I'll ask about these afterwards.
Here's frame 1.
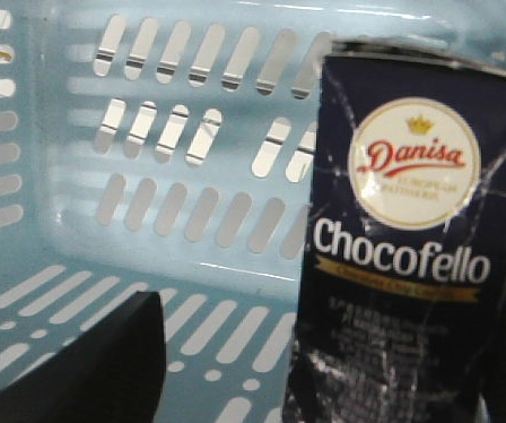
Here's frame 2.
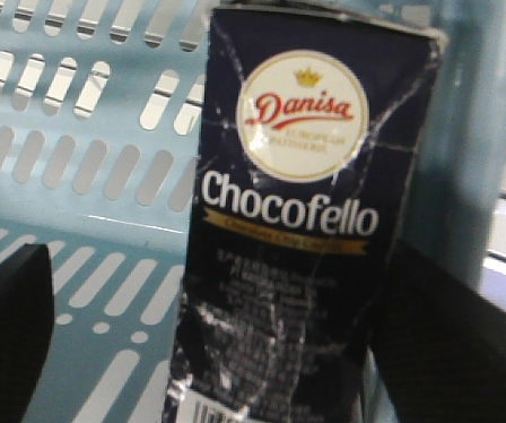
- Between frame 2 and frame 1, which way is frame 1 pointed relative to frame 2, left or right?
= left
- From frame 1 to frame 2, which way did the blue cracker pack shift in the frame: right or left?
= left
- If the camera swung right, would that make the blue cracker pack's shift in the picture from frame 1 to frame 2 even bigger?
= yes
